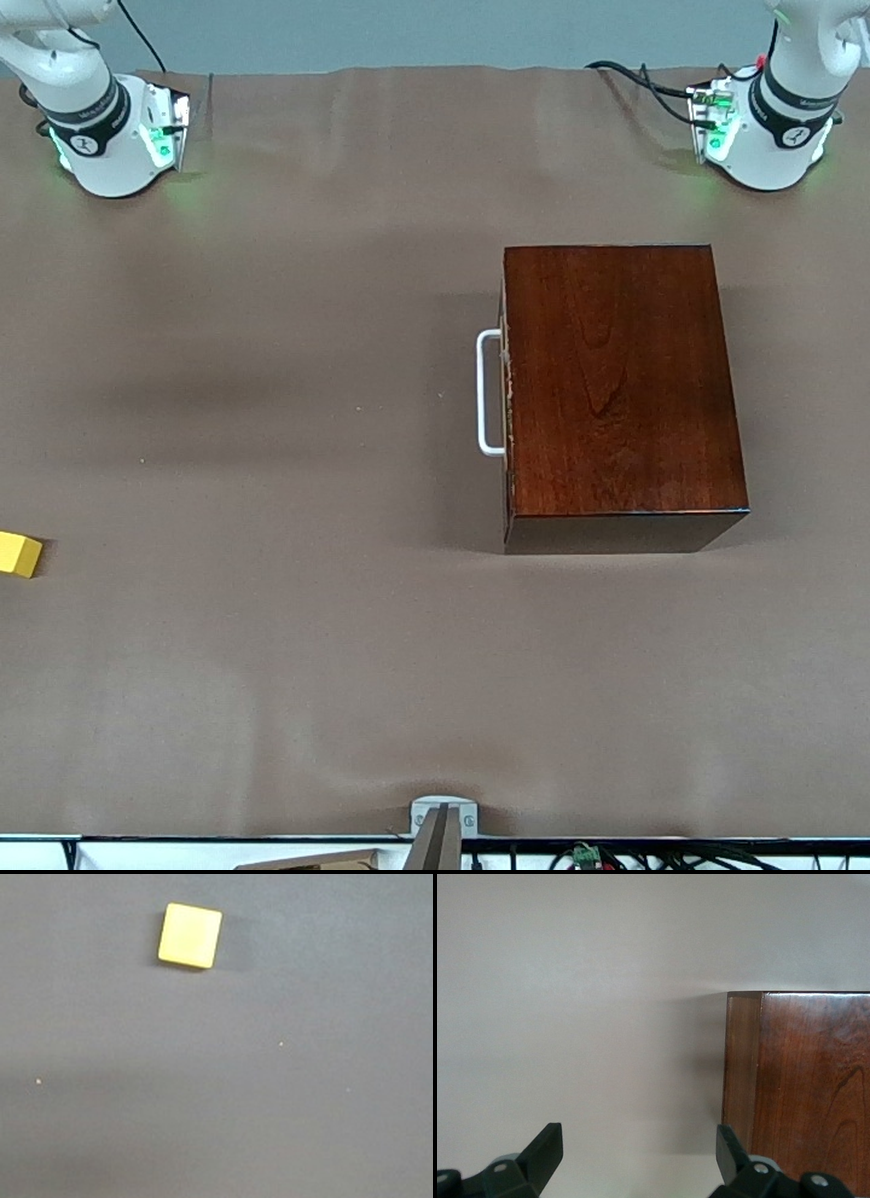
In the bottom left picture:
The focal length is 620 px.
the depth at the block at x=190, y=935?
That's 550 mm.
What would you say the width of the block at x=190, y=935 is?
Maybe 51 mm.
